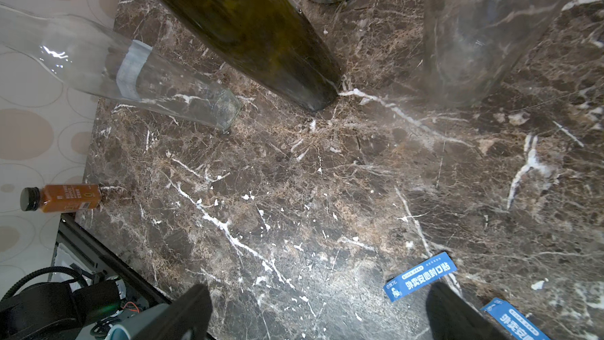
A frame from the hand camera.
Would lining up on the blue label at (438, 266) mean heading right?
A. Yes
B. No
A
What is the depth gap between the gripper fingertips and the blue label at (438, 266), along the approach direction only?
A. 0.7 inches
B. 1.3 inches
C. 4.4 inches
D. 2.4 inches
C
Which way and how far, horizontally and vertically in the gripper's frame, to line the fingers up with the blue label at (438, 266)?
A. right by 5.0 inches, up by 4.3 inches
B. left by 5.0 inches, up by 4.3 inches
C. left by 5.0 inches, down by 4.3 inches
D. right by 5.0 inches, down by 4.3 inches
D
